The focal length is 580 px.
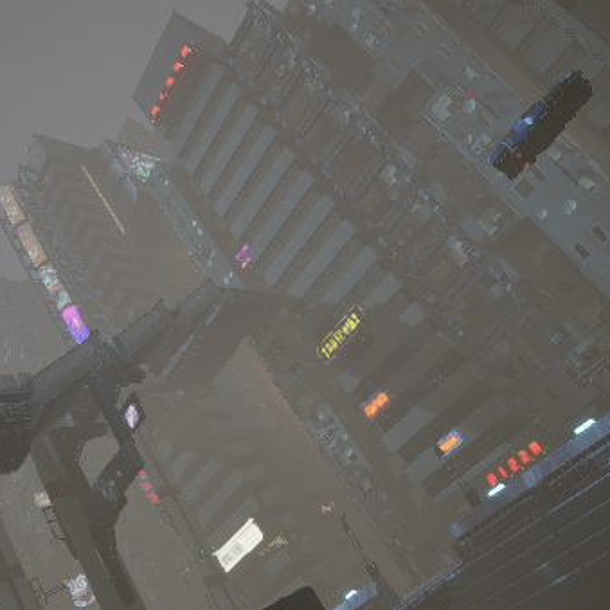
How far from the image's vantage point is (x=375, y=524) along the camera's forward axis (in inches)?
1778

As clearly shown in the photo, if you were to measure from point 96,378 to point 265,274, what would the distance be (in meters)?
23.0

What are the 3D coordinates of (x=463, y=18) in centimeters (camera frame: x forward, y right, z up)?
(5013, 1250, 2203)

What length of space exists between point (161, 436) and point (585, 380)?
1785 inches

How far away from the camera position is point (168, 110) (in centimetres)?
6065

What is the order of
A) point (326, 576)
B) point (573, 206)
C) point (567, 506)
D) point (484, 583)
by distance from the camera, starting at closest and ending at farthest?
1. point (567, 506)
2. point (484, 583)
3. point (573, 206)
4. point (326, 576)

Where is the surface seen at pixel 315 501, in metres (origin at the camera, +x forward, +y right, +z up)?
(59.67, 1.13, -21.34)

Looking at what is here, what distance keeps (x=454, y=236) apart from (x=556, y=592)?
86.2 ft

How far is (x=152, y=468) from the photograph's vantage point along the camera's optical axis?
50463 millimetres

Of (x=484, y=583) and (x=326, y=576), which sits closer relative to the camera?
(x=484, y=583)

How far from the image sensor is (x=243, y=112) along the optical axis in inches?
2138

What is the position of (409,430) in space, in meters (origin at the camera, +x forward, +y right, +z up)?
(42.28, 7.82, -9.60)

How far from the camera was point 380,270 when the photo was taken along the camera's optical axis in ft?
148

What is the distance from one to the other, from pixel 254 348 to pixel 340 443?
13889 mm

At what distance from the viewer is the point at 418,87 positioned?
1927 inches

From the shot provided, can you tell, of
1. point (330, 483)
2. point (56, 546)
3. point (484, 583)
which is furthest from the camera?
point (56, 546)

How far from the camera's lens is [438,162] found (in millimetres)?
45928

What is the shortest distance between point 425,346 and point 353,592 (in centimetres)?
1799

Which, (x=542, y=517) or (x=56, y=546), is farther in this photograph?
(x=56, y=546)

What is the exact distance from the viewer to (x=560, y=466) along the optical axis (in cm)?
2728

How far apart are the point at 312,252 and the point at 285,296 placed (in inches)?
171

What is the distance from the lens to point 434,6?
48603 mm

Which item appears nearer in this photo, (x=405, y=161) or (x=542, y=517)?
(x=542, y=517)
